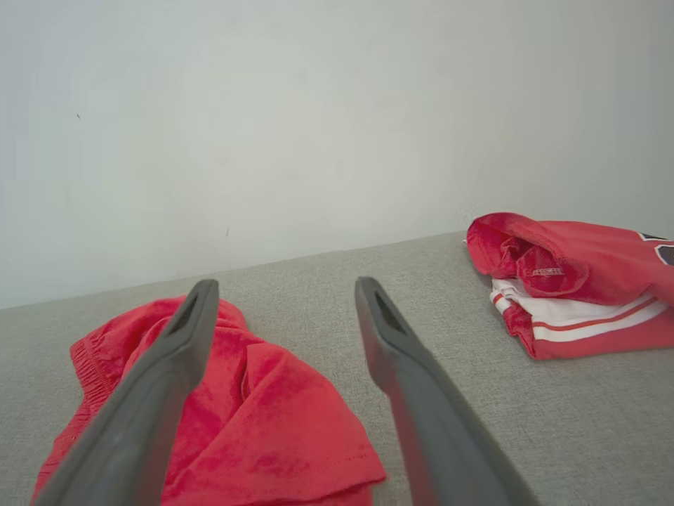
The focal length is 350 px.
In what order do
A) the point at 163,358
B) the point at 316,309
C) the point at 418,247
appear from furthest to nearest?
1. the point at 418,247
2. the point at 316,309
3. the point at 163,358

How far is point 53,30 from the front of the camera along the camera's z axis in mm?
465

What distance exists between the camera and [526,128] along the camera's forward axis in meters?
0.60

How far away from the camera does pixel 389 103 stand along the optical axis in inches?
22.11

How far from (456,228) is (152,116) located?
562mm

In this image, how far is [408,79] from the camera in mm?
550

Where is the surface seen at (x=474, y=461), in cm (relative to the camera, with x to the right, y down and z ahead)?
(2.3, 3.5, 5.9)

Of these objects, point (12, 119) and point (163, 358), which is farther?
point (12, 119)

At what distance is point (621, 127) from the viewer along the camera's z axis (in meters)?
0.61

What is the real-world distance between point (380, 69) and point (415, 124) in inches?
4.04

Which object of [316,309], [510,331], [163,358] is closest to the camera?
[163,358]

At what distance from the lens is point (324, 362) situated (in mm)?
270

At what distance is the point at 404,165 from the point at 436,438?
578 millimetres

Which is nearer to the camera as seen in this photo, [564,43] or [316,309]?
[316,309]

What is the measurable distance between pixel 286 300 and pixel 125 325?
0.15 metres

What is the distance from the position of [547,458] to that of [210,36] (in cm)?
60.9

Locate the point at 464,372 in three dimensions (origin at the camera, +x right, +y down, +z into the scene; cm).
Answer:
(8.8, 8.3, 25.1)

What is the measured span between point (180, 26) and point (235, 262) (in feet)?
1.30

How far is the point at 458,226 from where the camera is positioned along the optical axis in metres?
0.66

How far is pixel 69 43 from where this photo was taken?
0.47 m

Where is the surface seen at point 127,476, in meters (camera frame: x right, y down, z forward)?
(-0.035, 0.038, 0.054)

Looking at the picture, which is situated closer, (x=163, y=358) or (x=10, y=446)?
(x=163, y=358)

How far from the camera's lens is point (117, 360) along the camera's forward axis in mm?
242
